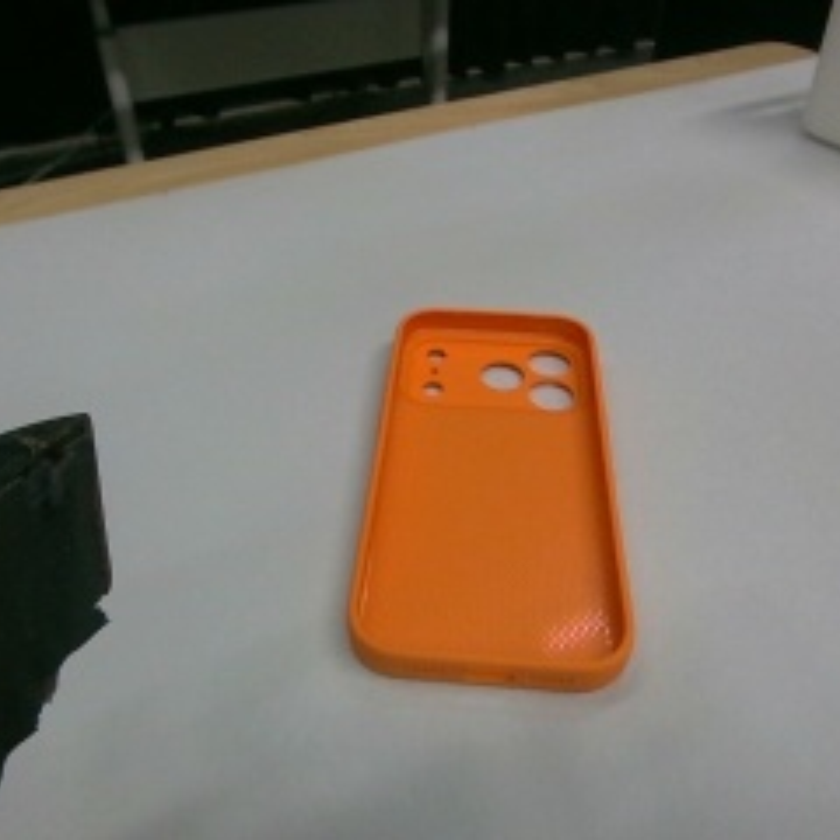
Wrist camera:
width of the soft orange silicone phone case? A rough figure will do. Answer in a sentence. Side to side, the width of the soft orange silicone phone case is about 8 cm.
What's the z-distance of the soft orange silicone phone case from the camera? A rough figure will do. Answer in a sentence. Seen from the camera, the soft orange silicone phone case lies at a depth of 21 cm.
